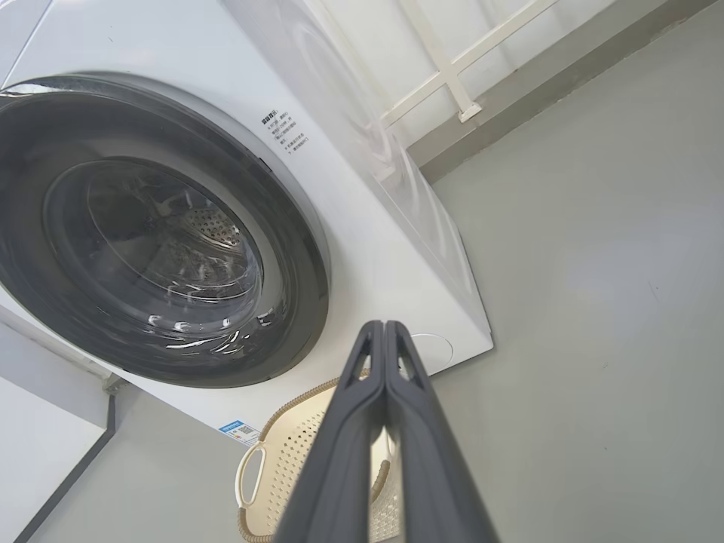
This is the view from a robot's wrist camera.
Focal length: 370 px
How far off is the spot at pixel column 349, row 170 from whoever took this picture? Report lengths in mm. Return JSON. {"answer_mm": 419}
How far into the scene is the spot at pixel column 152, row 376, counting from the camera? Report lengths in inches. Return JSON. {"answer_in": 24.0}
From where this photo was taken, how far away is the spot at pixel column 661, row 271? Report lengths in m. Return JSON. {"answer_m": 0.508}
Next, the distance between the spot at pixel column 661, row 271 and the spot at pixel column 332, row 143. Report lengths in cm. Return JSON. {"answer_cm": 49.2}
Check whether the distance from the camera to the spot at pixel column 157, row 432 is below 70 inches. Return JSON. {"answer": true}
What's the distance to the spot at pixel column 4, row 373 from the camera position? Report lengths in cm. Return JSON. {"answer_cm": 143.6}
